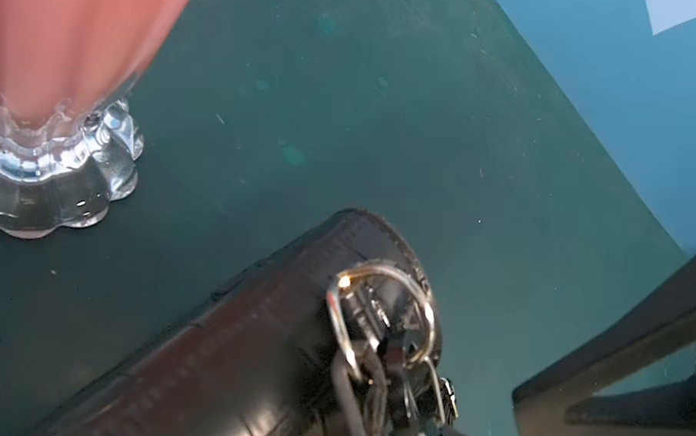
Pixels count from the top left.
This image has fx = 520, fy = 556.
Camera distance of the surface at (284, 6)? Measure in centimeters. Roughly is fine.
Answer:
I'd say 32 cm.
Checking: how far is the surface at (297, 36) from my camera right now? Measure in centimeters. Roughly is fine.
Answer:
Depth: 32 cm.
Tell me the distance from the camera to the surface at (507, 344). Measure in centimeters. Roughly is fine.
Answer:
Around 31 cm.
